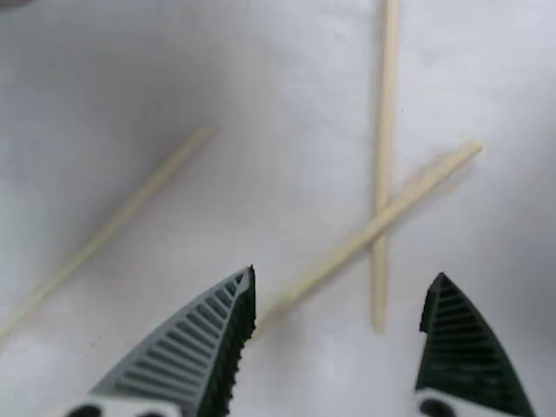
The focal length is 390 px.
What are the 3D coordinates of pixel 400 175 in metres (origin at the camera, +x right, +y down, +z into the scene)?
(0.048, -0.013, 0.154)

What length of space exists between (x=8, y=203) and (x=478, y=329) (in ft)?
0.63

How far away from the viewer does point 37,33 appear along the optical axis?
6.33 inches

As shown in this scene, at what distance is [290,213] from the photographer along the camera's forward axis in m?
0.16

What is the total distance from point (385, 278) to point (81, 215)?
0.14 m

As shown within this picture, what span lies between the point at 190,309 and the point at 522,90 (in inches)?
5.37

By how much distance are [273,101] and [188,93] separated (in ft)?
0.12

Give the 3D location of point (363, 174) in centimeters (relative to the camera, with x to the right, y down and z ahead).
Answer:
(3.4, -1.4, 15.6)

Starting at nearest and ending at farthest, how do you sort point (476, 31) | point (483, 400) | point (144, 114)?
1. point (483, 400)
2. point (476, 31)
3. point (144, 114)

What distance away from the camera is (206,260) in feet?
0.56

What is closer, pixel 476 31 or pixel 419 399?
pixel 419 399

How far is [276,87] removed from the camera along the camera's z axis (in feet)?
0.50

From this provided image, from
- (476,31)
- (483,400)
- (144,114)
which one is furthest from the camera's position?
(144,114)

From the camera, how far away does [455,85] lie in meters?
0.14

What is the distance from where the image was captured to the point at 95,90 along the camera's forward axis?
0.16 m

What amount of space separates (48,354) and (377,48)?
205 mm

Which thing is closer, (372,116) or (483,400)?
(483,400)

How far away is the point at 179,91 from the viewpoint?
0.521 feet

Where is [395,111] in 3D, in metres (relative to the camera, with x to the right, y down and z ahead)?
(0.044, -0.037, 0.149)

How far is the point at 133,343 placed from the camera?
18.6 cm

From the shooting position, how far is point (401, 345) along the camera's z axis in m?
0.17

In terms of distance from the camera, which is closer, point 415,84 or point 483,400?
point 483,400

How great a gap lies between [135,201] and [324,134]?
0.09 meters
